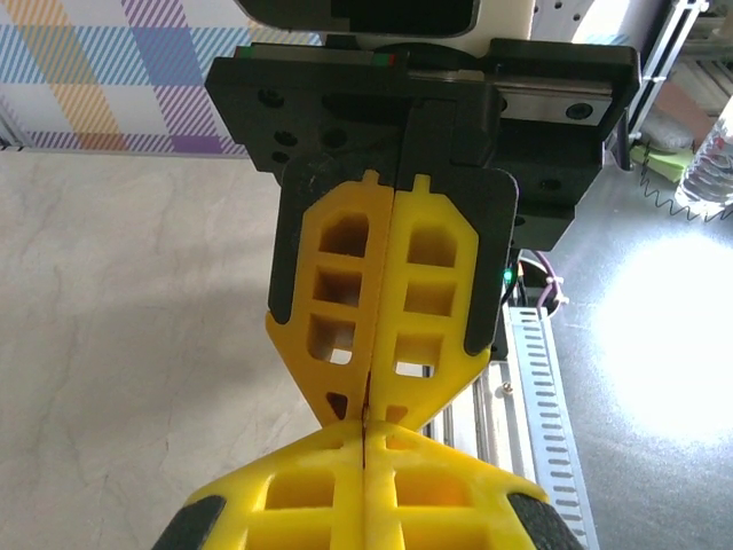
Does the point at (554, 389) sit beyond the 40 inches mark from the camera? No
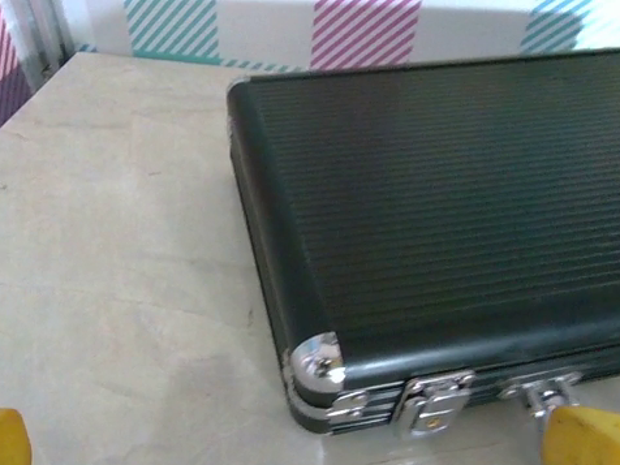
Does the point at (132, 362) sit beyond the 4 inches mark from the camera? Yes
